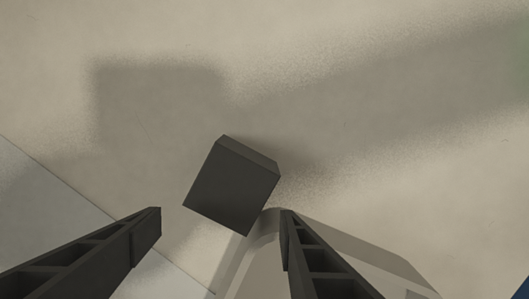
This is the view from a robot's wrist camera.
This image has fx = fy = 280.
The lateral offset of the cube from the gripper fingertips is 0.2 in to the right.
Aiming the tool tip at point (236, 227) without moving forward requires 0.2 in to the right and 0.4 in down.
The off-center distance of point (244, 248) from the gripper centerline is 0.4 in to the right.
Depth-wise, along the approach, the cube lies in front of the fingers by 0.7 in.
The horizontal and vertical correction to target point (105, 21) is 3.2 in to the left and 4.5 in up.
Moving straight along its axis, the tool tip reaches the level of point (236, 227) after 0.7 in.
